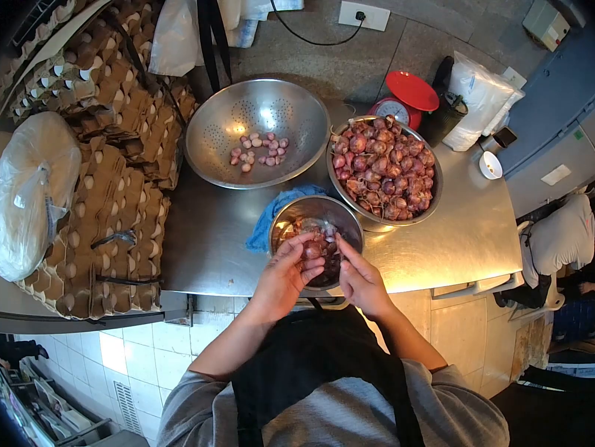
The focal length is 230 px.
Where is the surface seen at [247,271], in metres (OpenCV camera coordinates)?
(-0.116, 0.111, 0.513)

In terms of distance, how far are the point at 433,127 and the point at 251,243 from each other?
634mm

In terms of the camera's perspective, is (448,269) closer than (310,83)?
Yes

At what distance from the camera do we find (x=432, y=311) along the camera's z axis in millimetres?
1267

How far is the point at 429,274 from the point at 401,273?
0.088 metres

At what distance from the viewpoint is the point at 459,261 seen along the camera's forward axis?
53.2 cm

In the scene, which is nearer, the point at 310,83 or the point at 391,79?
the point at 391,79

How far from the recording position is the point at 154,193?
1.563 feet

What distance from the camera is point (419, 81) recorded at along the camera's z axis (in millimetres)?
493

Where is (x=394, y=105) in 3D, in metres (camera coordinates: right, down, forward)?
(0.287, -0.353, 0.573)

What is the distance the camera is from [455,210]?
0.583m

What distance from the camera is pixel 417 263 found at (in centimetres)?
53.4

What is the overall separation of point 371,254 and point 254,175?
14.42 inches

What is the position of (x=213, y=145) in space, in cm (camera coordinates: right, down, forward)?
(-22.7, -20.9, 56.0)

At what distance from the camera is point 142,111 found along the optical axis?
1.095 ft

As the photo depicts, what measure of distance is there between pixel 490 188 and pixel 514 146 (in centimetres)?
22.0

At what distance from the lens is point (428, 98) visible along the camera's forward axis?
495mm

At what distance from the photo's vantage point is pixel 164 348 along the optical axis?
3.996 feet

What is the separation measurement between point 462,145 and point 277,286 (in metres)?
0.756

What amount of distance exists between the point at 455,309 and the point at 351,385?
1536 mm
